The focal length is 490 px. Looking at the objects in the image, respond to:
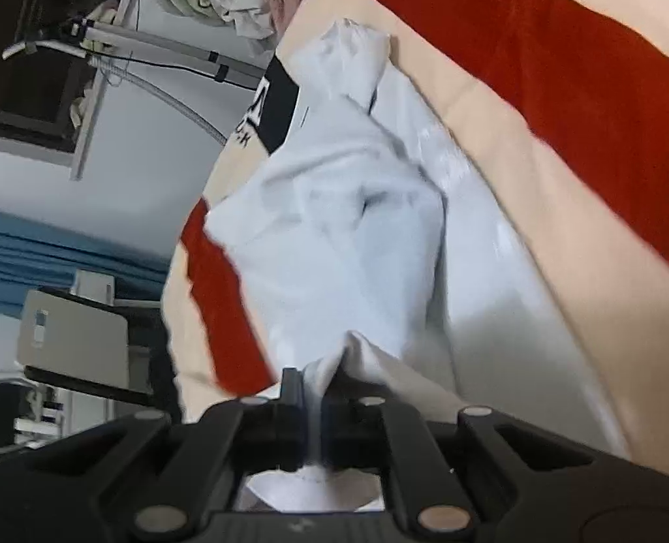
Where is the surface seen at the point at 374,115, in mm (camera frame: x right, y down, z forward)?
(31, -117, 351)

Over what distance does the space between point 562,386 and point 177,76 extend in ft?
4.824

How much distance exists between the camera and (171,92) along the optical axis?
4.628 ft

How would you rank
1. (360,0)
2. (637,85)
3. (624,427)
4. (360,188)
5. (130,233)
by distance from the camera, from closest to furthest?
(624,427), (637,85), (360,188), (360,0), (130,233)

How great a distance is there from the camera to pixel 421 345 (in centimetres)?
25.9

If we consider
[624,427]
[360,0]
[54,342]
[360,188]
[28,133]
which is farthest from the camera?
[28,133]

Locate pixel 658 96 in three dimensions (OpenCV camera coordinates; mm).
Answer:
(159, -83, 185)

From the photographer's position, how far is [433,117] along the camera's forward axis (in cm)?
30.2

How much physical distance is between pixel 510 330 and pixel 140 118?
1.661m

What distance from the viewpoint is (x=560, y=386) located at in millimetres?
200

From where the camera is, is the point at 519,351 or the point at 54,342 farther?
the point at 54,342

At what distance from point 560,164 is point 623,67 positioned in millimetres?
65

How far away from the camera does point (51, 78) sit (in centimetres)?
147.0

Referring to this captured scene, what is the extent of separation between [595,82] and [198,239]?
49.9 centimetres

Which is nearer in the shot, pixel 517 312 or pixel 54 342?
pixel 517 312

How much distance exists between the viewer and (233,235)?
41.1 cm

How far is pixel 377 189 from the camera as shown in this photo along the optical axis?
11.52 inches

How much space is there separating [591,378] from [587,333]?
22mm

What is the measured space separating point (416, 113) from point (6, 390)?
1.879m

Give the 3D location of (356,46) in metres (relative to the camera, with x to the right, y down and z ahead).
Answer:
(0.020, -0.180, 0.358)

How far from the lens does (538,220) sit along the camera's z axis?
0.230 m

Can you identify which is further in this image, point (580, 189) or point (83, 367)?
point (83, 367)

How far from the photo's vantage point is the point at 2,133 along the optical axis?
1496 millimetres
